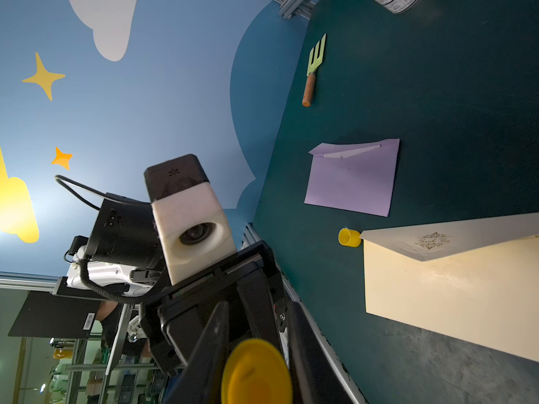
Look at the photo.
How far left or right of the fingertips is the cream envelope at (476, 281) (cm)? Return JSON. Count right as positive.
Answer:
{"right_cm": 21.8}
How much approach distance remains between the fingertips and the purple envelope at (353, 170) (cm)? Return JSON.
Answer:
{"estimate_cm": 31.7}
Relative to my gripper, is the purple envelope at (353, 170) on the left or the right? Return JSON.
Answer:
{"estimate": "right"}
how far in front of the tool tip is the cream envelope at (476, 281), along the approach
Report lengths in cm. Return JSON.
Answer:
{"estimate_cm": 10.2}
How much lateral travel brings the tool tip in line with the yellow cap at (256, 380) (cm)? Return JSON. Use signs: + is right.
Answer:
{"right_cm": -0.3}
